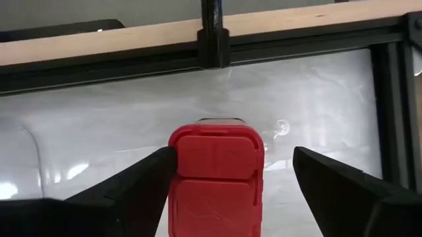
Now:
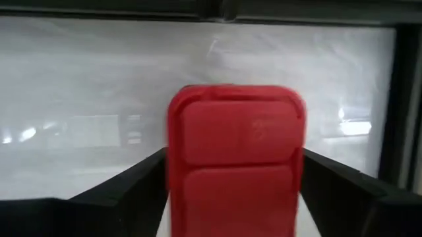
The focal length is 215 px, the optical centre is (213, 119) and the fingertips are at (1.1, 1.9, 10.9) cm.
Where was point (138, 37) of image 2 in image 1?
[162, 87]
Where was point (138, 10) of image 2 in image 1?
[159, 69]
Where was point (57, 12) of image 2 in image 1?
[103, 80]
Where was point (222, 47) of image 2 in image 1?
[227, 85]
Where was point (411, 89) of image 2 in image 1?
[392, 94]
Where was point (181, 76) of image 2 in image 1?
[197, 111]
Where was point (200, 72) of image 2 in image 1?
[211, 107]
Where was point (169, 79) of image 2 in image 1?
[188, 115]
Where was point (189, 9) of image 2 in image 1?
[193, 64]
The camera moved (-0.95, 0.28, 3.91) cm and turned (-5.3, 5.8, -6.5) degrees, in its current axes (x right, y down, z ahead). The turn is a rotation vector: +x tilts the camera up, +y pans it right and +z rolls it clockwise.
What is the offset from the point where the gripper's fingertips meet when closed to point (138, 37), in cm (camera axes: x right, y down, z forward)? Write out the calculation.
Match in image 1: (162, 87)
Lens distortion: small
With the camera's turn undone = (162, 87) rotated by (5.3, -5.8, 6.5) degrees = (142, 58)
Disparity in y = 58 - 37 = 21 px
Pixels from centre = 58 - 119 = -61 px
Depth = (focal length × move down - pixels from centre × move ahead) / disparity = (215 × 0.28 - (-61) × 3.91) / 21 = (60.2 - (-238.51)) / 21 = 298.71 / 21 = 14.2 cm
Right of the camera = (x - centre x) × depth / focal length = (138 - 213) × 14.2 / 215 = -5.0 cm
Down from the camera = (y - centre y) × depth / focal length = (37 - 119) × 14.2 / 215 = -5.4 cm
Offset = (right, down, depth) - fingertips = (-5.0, -5.4, 14.2) - (1.1, 1.9, 10.9) = (-6.1, -7.3, 3.3) cm
If I closed now, would that point be between the fingertips? no
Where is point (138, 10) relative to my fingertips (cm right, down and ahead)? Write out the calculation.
Match in image 1: (159, 69)
Lens distortion: small
With the camera's turn undone = (159, 69) rotated by (5.3, -5.8, 6.5) degrees = (141, 38)
Disparity in y = 38 - 10 = 28 px
Pixels from centre = 38 - 119 = -81 px
Depth = (focal length × move down - pixels from centre × move ahead) / disparity = (215 × 0.28 - (-81) × 3.91) / 28 = (60.2 - (-316.71)) / 28 = 376.91 / 28 = 13.5 cm
Right of the camera = (x - centre x) × depth / focal length = (138 - 213) × 13.5 / 215 = -4.7 cm
Down from the camera = (y - centre y) × depth / focal length = (10 - 119) × 13.5 / 215 = -6.8 cm
Offset = (right, down, depth) - fingertips = (-4.7, -6.8, 13.5) - (1.1, 1.9, 10.9) = (-5.8, -8.7, 2.6) cm
If I closed now, would that point be between the fingertips? no
